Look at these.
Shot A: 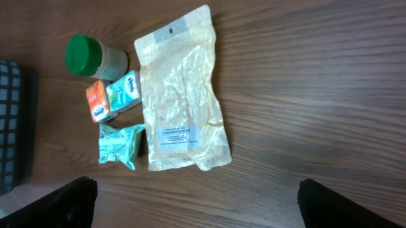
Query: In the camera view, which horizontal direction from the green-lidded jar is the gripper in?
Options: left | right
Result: right
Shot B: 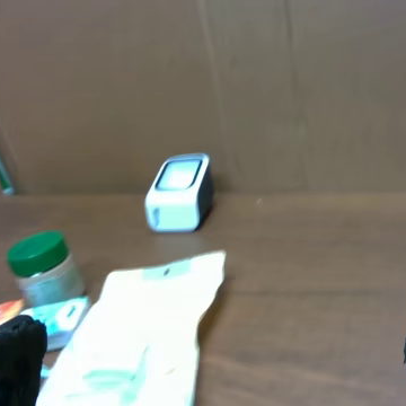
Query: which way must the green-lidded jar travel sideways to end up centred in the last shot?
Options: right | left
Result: right
